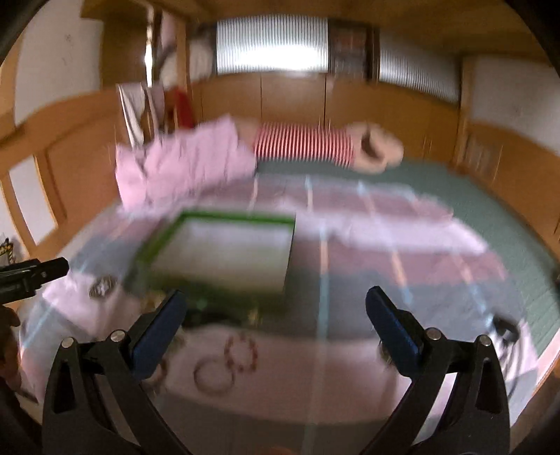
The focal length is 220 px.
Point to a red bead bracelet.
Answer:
(242, 352)

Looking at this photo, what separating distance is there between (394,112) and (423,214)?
885 mm

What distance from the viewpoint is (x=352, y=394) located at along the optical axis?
0.211 metres

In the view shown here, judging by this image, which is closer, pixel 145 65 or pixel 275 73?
pixel 275 73

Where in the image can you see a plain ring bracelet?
(214, 380)

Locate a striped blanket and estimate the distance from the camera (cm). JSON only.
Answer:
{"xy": [350, 350], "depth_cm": 27.1}

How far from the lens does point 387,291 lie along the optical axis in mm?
357

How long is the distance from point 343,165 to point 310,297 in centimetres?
78.9

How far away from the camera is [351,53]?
42.48 inches

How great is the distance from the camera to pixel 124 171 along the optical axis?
611 millimetres

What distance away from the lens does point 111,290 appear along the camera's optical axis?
1.133 feet

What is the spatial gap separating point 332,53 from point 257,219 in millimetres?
1243

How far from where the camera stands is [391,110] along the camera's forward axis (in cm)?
107.8

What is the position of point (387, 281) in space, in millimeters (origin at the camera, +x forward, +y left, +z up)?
(381, -221, -106)

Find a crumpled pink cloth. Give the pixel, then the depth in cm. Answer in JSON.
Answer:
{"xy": [182, 168], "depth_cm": 67.5}

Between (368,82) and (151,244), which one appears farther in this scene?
(368,82)

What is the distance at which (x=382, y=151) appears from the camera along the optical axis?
36.83 inches

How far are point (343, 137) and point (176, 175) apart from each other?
2.687 ft

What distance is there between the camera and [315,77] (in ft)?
3.378

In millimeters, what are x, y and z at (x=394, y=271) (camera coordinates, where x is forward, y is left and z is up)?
(402, -250, -92)

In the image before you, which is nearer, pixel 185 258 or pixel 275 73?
pixel 185 258
